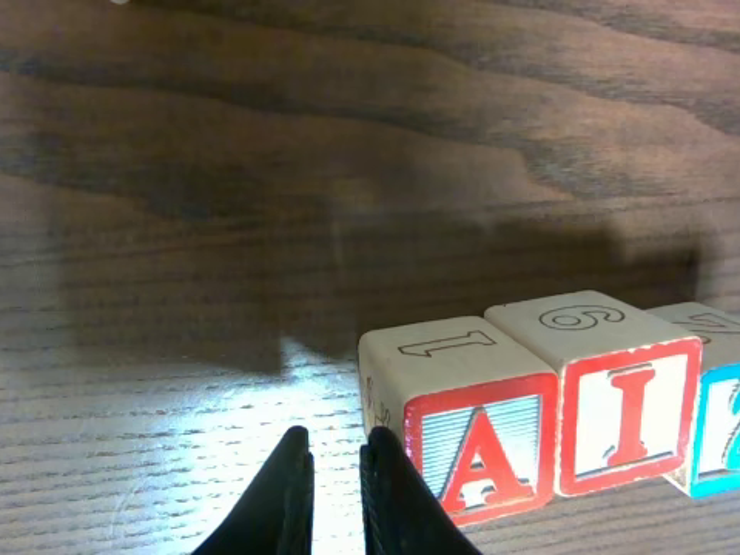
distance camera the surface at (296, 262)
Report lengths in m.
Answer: roughly 0.103 metres
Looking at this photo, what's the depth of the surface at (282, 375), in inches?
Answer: roughly 4.3 inches
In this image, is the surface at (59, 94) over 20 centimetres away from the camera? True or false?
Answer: false
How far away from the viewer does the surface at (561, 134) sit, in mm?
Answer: roughly 112 millimetres
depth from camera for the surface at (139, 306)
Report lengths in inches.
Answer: roughly 3.8 inches
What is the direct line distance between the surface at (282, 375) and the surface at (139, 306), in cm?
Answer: roughly 3.3 centimetres
